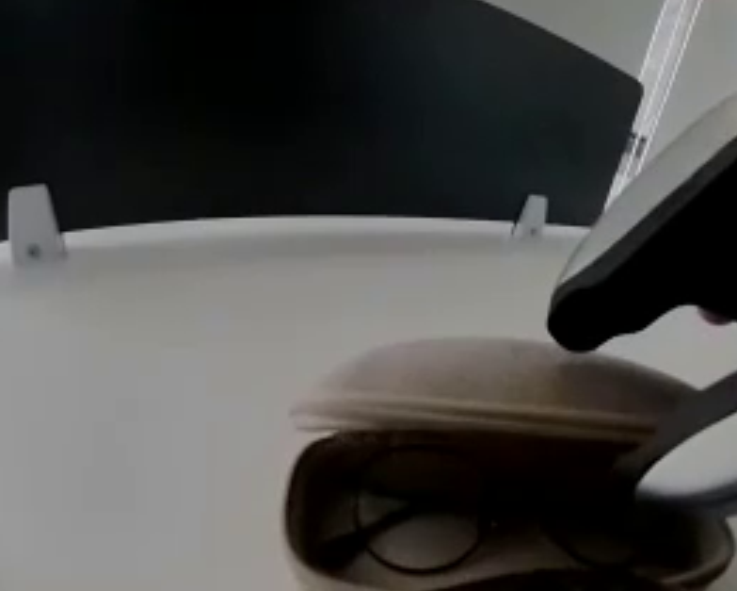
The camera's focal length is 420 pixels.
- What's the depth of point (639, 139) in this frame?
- Approximately 93.0 centimeters
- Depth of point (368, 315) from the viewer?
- Approximately 32.2 centimeters
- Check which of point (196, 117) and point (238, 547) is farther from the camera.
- Point (196, 117)
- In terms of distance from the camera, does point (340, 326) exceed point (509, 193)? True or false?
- False
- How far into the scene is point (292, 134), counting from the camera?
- Approximately 43.1 centimeters
